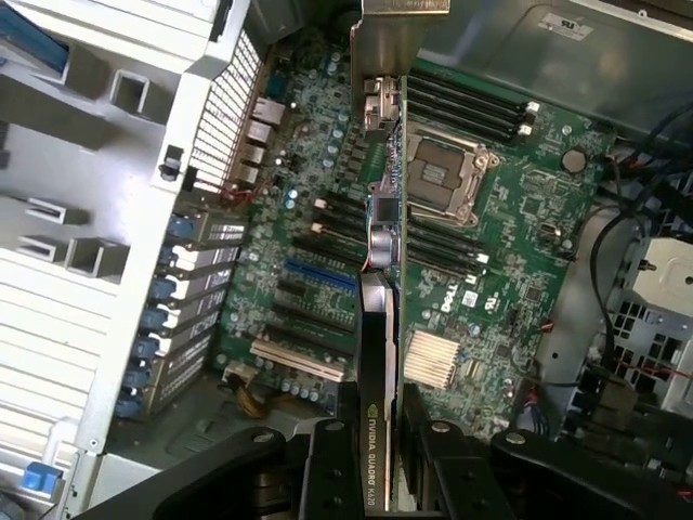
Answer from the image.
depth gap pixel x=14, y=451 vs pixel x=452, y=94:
5.6 cm
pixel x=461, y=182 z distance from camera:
37.4 cm
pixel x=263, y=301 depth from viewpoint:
38.8 cm
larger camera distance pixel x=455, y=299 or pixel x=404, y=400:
Pixel x=455, y=299
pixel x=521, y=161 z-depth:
37.5 cm
